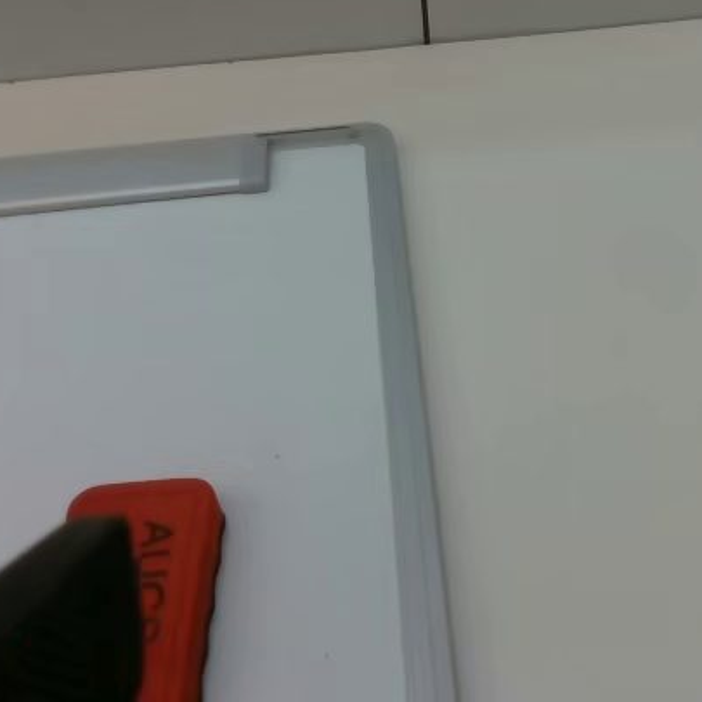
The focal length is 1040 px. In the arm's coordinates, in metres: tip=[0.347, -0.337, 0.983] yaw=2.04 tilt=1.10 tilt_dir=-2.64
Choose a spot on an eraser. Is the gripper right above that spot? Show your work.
Eraser: pixel (165, 588)
Where the gripper would land: below the image
Gap right in the image ≈ -0.131 m
Gap up in the image ≈ 0.116 m
Image right, in the arm's axes = (cos(yaw), sin(yaw)) = (cos(2.04), sin(2.04)) = (-0.452, 0.892)
Image up, in the arm's axes = (-sin(yaw), cos(yaw)) = (-0.892, -0.452)
Move = gap right · image right + gap up · image up = -0.131 · (-0.452, 0.892) + 0.116 · (-0.892, -0.452) = (-0.044, -0.169) m
New position = tip + move = (0.347, -0.337) + (-0.044, -0.169) = (0.303, -0.506) m
Length of the move = √((-0.044)² + (-0.169)²) = 0.175 m
Lined up (within 0.02 m)? 0.175 ≥ 0.02, so no
